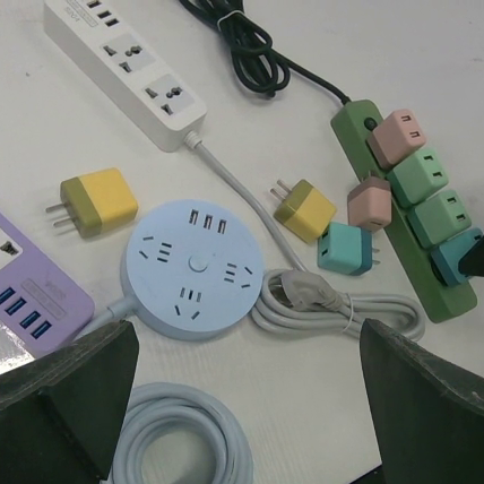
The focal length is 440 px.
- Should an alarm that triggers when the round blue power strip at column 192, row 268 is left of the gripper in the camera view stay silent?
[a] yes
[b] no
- b
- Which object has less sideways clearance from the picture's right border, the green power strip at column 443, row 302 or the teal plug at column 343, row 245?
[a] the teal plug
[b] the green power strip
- b
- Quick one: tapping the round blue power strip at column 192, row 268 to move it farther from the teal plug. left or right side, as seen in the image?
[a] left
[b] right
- b
